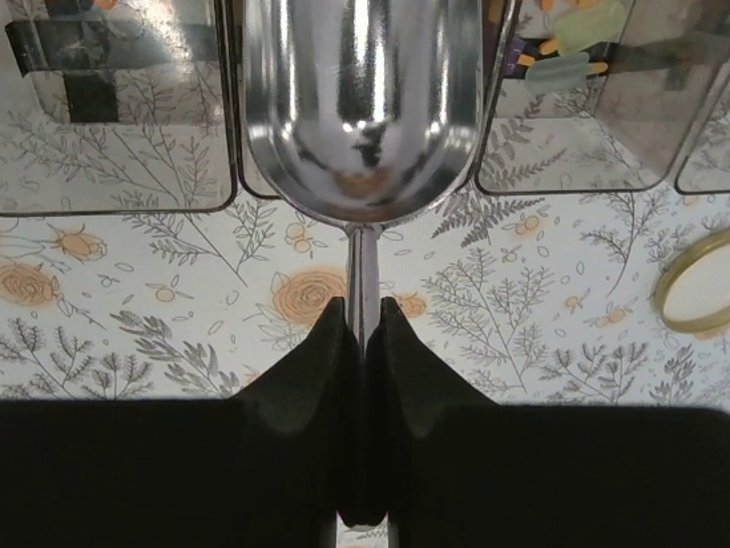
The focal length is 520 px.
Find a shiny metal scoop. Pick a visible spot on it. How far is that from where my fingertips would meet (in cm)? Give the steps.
Where the fingertips would meet: pixel (365, 306), depth ~ 14.9 cm
Shiny metal scoop: pixel (362, 52), depth ~ 11.0 cm
Forward = object depth - fingertip depth = 11.0 - 14.9 = -3.9 cm
Right of the fingertips ~ 0.0 cm
Down from the fingertips ~ -5.8 cm
Distance = sqrt(forward**2 + right**2 + down**2) = sqrt((-3.9)**2 + 0.0**2 + (-5.8)**2) = 7.0 cm
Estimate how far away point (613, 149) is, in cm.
25.8
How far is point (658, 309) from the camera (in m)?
0.339
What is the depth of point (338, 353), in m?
0.099
